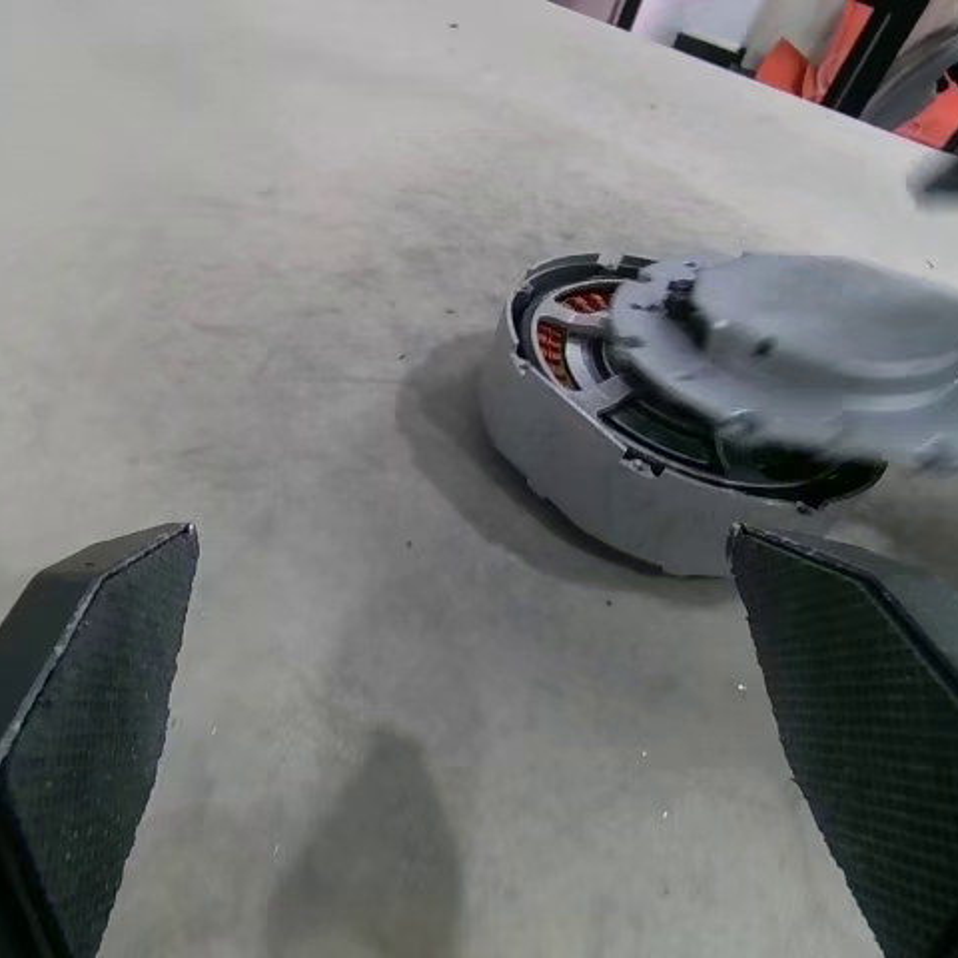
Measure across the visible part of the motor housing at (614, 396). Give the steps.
True size ≈ 7.5 cm
Edge pixels: (506, 302), (755, 520)
Apparent size = √((755 - 506)² + (520 - 302)²) = 331 px
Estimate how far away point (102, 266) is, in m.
0.205
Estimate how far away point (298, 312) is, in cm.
20.7
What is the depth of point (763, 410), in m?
0.155
